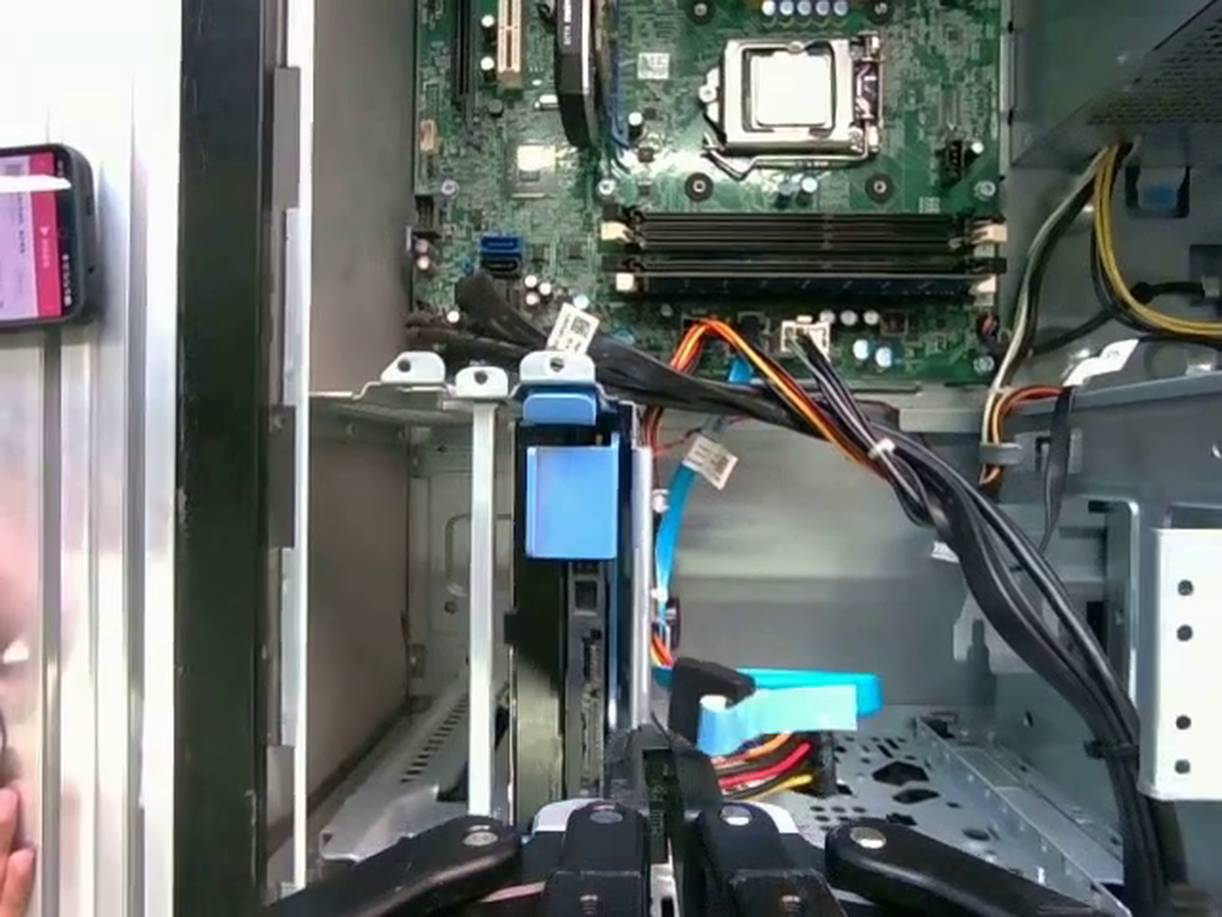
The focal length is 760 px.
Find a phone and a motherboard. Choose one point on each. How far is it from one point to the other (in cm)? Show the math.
Phone: at (48, 234), depth ≈ 32.9 cm
Motherboard: at (774, 167), depth ≈ 31.3 cm
Difference across the image ≈ 31.6 cm
Depth difference = 32.9 - 31.3 = 1.6 cm
Total distance = √(difference across the image² + depth difference²) = √(31.6² + 1.6²) = 31.6 cm
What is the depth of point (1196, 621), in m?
0.167
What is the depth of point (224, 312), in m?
0.162
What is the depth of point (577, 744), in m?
0.182
